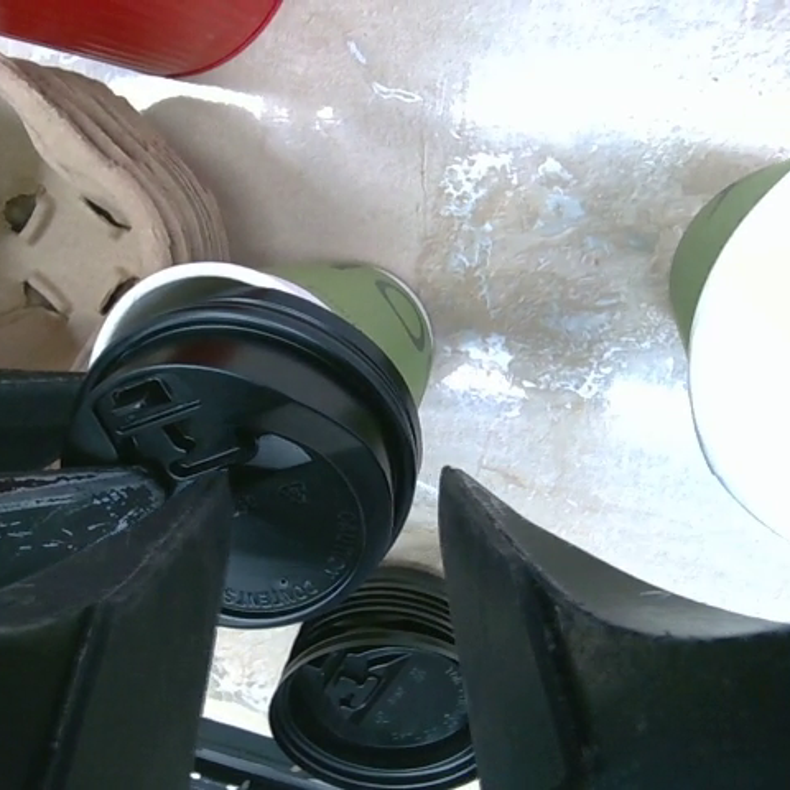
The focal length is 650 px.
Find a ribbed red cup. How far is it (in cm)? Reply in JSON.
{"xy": [153, 37], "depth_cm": 19.3}
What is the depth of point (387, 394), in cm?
14.1
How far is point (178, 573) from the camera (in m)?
0.10
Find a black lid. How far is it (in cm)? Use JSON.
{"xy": [249, 382], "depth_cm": 13.2}
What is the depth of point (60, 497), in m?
0.14
